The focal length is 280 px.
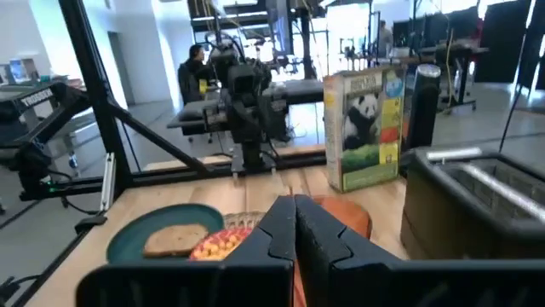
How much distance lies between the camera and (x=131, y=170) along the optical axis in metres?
0.77

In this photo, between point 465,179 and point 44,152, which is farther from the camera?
point 44,152

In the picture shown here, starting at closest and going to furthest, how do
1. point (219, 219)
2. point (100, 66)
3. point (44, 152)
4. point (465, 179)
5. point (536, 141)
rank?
point (465, 179) → point (219, 219) → point (100, 66) → point (44, 152) → point (536, 141)

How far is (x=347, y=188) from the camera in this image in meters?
0.62

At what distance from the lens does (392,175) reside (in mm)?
657

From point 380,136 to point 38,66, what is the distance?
4.36 meters

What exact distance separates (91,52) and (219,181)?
1.429 feet

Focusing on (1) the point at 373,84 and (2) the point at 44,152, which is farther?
(2) the point at 44,152

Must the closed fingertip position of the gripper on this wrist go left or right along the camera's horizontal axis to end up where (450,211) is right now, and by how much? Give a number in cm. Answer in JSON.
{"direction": "right", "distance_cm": 19.2}

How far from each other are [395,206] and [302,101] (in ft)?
2.50

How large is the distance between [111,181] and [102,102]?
19.7 cm

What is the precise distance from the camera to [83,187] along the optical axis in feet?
2.49

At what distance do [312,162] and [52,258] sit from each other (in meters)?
0.62

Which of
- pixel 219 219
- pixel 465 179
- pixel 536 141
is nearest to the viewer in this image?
pixel 465 179

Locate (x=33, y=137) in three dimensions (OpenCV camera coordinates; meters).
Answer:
(-0.636, -0.048, 0.732)

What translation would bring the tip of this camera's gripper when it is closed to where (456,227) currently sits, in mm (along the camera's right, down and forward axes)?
(194, 60, 192)

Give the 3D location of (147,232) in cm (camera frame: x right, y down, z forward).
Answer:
(-23.2, 14.5, 51.8)

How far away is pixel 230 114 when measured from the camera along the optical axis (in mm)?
547

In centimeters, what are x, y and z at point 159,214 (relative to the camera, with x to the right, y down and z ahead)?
(-22.2, 11.8, 55.0)

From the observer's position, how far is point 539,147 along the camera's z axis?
2.69 m

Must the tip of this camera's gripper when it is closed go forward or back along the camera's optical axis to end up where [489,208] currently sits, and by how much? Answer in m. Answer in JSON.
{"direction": "forward", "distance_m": 0.161}

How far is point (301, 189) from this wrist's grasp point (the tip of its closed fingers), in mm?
564

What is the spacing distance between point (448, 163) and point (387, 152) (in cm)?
25.9

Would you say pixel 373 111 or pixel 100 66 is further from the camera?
pixel 100 66

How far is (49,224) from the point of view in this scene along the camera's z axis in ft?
7.57

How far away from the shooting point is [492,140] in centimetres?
291.0

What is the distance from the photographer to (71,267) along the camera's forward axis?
0.48 meters
